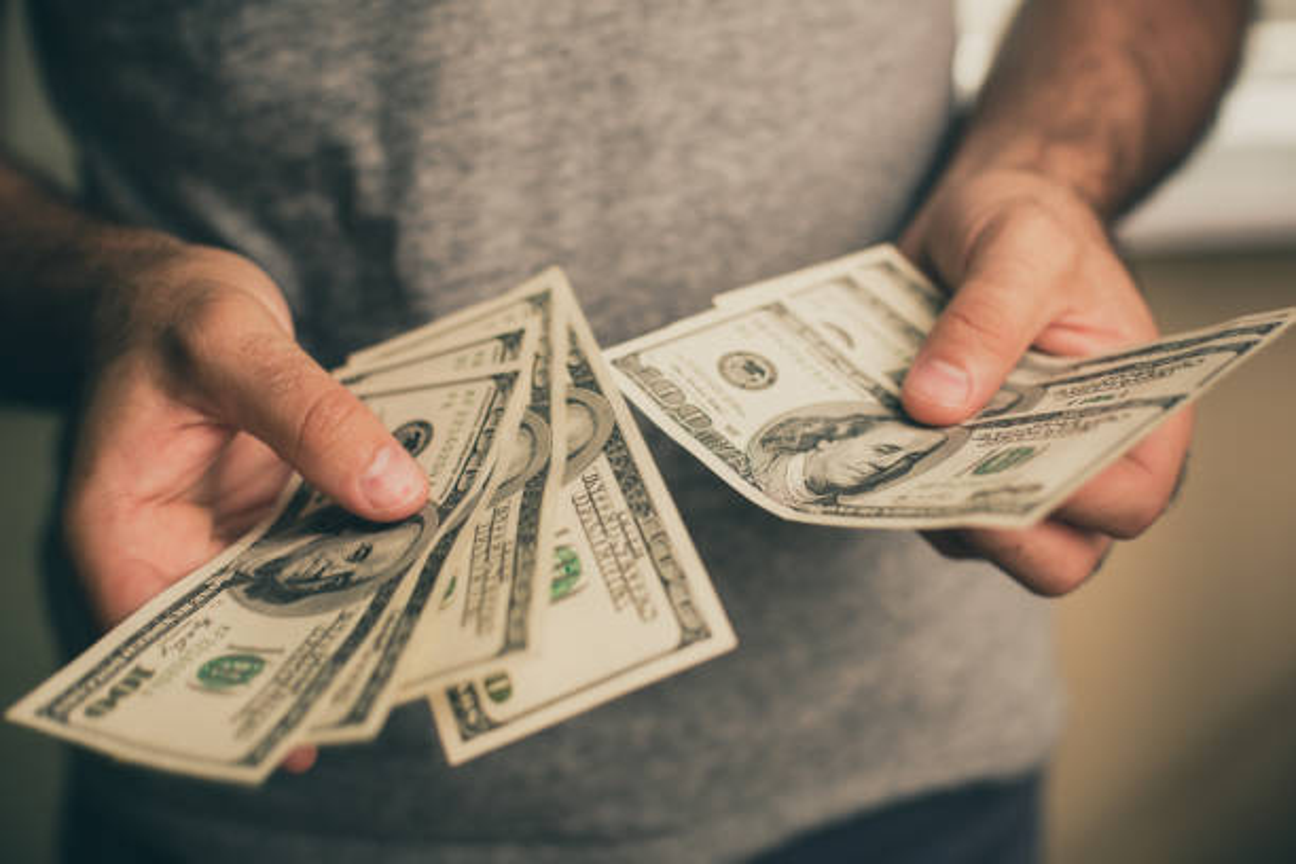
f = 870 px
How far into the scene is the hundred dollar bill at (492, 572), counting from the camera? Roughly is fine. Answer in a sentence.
I'd say 9 inches.
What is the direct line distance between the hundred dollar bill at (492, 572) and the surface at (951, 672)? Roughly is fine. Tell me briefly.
Straight line: 7 inches.
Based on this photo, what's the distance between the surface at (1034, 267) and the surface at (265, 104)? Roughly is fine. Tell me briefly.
Roughly 9 inches in a straight line.
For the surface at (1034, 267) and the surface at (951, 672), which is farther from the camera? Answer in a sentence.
The farther one is the surface at (951, 672).
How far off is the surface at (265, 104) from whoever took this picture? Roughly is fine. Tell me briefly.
Around 11 inches.
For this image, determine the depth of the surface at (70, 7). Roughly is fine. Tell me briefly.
Somewhere near 11 inches.
